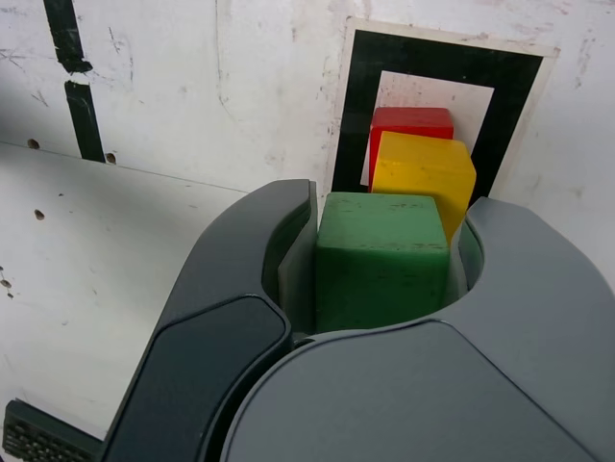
Looking through the camera, the surface at [368, 20] is about 7.6 inches away.
In terms of distance to the camera, between the surface at [229, 43] and the surface at [160, 259] the larger belongs to the surface at [160, 259].
The segment joining the surface at [96, 115] and the surface at [97, 242] has a length of 4.5 inches.
